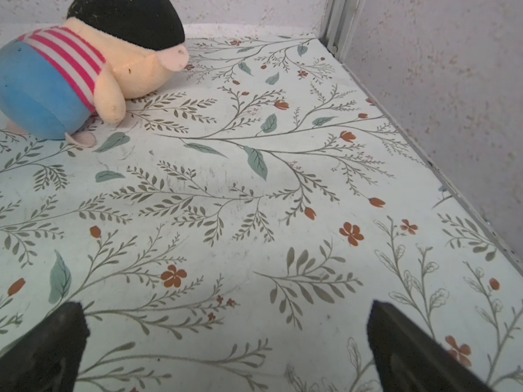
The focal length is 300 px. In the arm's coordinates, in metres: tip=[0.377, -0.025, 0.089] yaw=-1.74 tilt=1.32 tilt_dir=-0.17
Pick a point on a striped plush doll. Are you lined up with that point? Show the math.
Striped plush doll: pixel (69, 71)
Where the gripper would land if lowered vertically: (224, 390)
Error right in the image: about -0.127 m
Error up in the image: about 0.175 m
Image right, in the arm's axes = (cos(yaw), sin(yaw)) = (cos(-1.74), sin(-1.74)) = (-0.168, -0.986)
Image up, in the arm's axes = (-sin(yaw), cos(yaw)) = (0.986, -0.168)
Move = error right * image right + error up * image up = -0.127 * (-0.168, -0.986) + 0.175 * (0.986, -0.168) = (0.194, 0.096) m
Goal = tip + move = (0.377, -0.025) + (0.194, 0.096) = (0.571, 0.071) m
Distance to move = sqrt(0.194^2 + 0.096^2) = 0.216 m
Lined up (within 0.02 m)? 0.216 >= 0.02, so no
